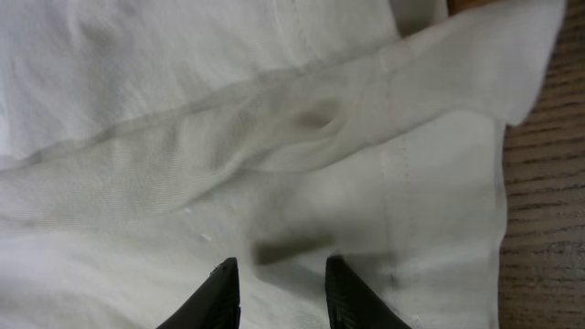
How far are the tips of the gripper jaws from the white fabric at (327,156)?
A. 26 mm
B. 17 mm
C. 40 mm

C

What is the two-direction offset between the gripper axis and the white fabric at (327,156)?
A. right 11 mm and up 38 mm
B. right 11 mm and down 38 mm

A

